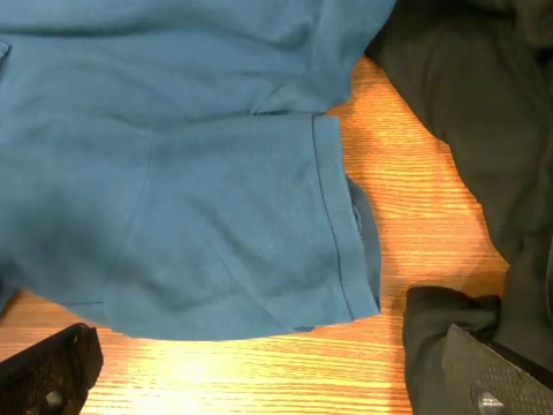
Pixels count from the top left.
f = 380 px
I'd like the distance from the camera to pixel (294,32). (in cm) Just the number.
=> 27.3
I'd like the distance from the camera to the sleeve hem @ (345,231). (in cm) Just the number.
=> 25.5
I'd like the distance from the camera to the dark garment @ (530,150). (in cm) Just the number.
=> 24.7
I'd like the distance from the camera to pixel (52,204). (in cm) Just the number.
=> 30.2
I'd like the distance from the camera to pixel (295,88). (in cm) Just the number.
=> 27.9
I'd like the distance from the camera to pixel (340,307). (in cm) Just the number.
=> 25.7
